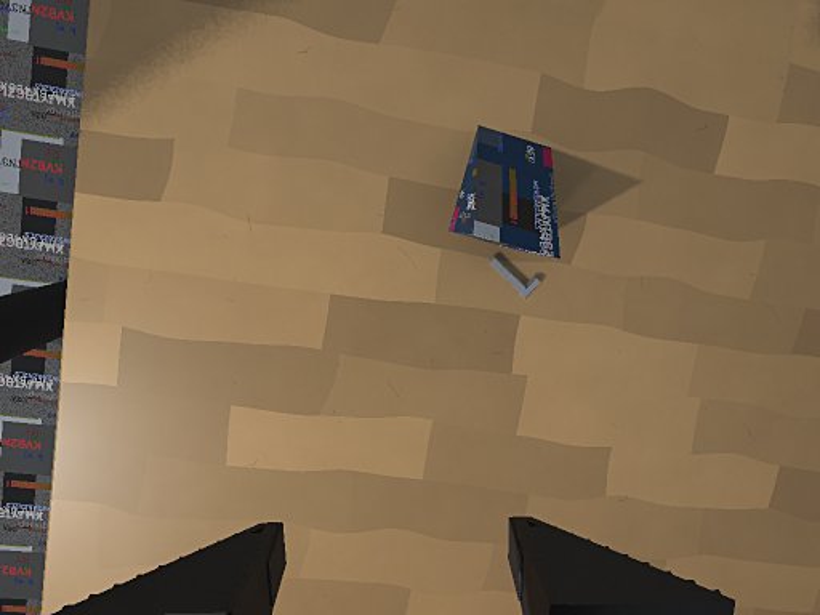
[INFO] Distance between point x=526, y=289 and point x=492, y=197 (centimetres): 9.1
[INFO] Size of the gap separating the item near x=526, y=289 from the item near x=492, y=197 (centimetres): 0.8
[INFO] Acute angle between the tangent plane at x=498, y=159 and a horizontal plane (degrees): 46
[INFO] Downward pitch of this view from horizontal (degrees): 79
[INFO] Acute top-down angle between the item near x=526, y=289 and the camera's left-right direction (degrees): 43
